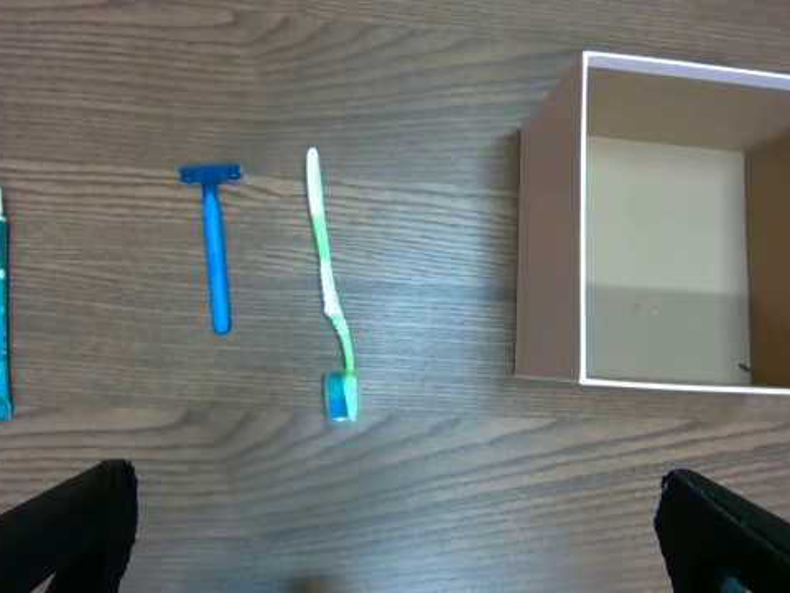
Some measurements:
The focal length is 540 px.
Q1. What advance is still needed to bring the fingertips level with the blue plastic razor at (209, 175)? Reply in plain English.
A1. The along-axis distance from the fingertips to the blue plastic razor at (209, 175) works out to 11.3 in.

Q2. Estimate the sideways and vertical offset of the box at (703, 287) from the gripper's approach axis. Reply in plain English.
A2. The in-plane displacement from the gripper axis to the box at (703, 287) amounts to 9.1 in to the right and 3.9 in down.

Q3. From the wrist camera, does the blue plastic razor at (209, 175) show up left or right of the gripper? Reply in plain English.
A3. Relative to the gripper, the blue plastic razor at (209, 175) is on the left.

